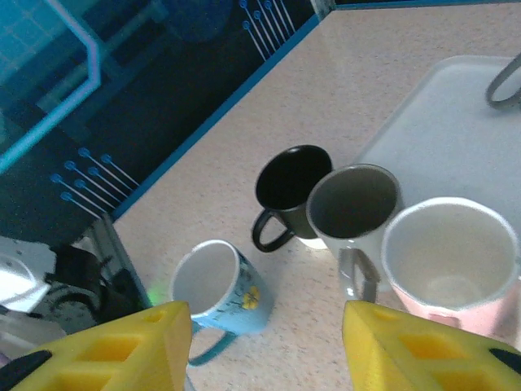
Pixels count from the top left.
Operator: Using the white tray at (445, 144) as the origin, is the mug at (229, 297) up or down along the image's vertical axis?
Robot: down
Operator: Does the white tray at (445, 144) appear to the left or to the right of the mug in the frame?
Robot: right
